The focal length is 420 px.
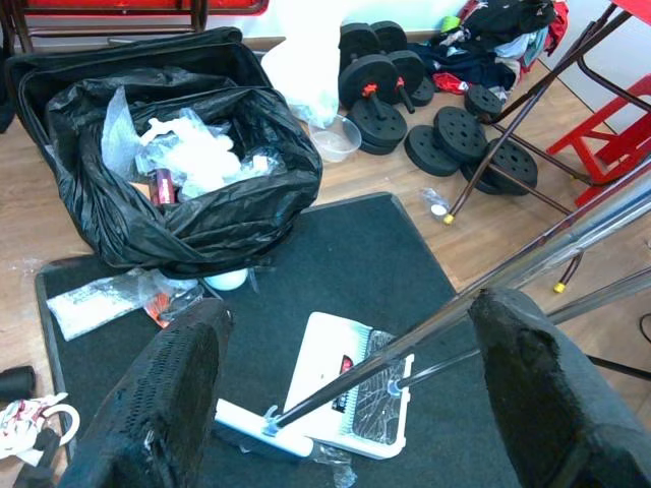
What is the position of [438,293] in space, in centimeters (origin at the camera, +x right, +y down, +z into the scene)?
(30.3, 14.8, 114.6)

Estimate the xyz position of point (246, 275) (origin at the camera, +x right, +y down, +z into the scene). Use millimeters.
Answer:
(-193, 80, 953)

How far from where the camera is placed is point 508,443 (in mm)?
84

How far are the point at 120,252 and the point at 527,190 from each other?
1.217 metres

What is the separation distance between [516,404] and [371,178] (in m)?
1.257

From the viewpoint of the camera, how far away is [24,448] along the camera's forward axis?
654 mm

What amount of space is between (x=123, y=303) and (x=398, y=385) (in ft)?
1.922

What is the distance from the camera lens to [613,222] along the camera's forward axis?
0.615ft

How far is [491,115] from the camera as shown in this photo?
1.674 metres

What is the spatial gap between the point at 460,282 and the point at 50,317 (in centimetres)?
101.2

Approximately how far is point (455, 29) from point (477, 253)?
1.041 m

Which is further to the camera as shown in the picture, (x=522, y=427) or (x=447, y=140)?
(x=447, y=140)

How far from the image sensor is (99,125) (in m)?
0.777

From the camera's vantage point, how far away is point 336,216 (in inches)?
45.98

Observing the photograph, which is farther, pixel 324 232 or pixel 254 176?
pixel 324 232

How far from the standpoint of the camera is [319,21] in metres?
1.230

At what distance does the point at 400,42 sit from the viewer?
4.909 feet

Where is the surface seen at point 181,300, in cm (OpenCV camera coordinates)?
(-31.4, 12.7, 86.8)

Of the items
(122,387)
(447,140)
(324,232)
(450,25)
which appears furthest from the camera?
(450,25)

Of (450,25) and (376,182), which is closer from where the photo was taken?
(376,182)

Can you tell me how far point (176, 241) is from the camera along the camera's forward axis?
2.393ft

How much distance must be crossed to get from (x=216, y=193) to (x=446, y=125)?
98.3 centimetres

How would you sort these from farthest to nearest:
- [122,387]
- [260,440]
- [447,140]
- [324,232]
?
[447,140] > [324,232] > [260,440] > [122,387]
